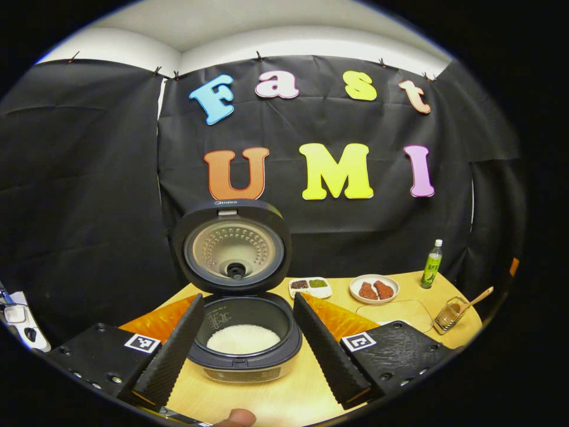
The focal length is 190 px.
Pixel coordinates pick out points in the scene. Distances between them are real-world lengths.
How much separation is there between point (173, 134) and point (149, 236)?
641mm

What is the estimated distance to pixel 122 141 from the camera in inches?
23.58

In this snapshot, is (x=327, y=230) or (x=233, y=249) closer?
(x=233, y=249)

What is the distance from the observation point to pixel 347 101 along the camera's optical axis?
803 millimetres

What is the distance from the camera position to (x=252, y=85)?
2.631 ft

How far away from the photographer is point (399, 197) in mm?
838

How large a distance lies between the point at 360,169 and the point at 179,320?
94.8cm

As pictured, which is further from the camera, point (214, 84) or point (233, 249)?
point (214, 84)

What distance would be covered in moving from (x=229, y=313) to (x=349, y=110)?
1091 millimetres

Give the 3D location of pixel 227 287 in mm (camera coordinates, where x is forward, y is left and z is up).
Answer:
(363, 117, -181)

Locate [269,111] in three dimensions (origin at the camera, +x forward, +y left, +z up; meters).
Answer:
(0.833, 0.055, 0.591)

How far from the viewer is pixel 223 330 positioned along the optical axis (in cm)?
35.3

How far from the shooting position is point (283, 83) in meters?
0.794

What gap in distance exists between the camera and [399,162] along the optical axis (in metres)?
0.821

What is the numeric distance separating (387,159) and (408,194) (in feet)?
0.748

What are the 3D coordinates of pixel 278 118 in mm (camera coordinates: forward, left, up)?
(842, 10, 538)

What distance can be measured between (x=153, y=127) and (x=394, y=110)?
1352 mm

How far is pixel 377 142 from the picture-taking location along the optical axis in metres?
0.837

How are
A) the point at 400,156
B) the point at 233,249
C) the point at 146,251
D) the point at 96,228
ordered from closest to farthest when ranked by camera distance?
the point at 233,249 < the point at 96,228 < the point at 146,251 < the point at 400,156

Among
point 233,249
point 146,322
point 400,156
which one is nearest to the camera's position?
point 146,322

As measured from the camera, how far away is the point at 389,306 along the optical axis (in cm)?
50.9

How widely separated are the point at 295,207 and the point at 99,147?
1013mm
